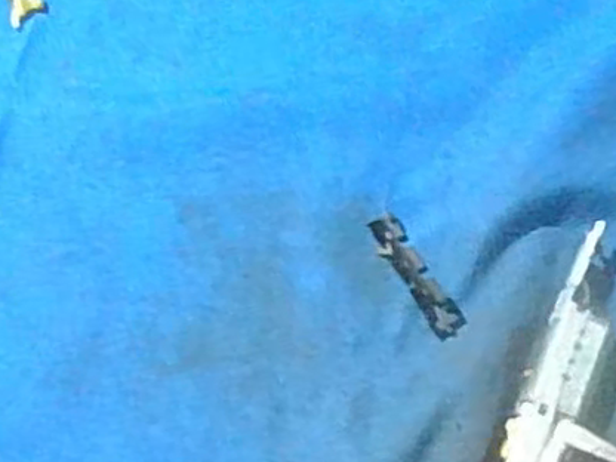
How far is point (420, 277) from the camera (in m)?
0.323
